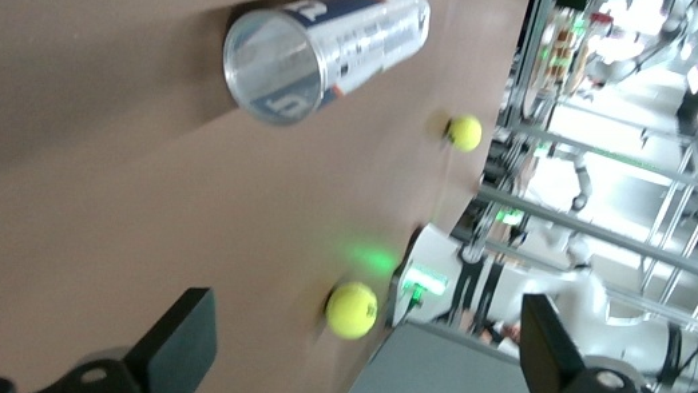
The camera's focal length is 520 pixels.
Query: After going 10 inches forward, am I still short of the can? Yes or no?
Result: No.
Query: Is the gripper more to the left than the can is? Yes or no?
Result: No.
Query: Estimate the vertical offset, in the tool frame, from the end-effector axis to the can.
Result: 3.6 inches up.
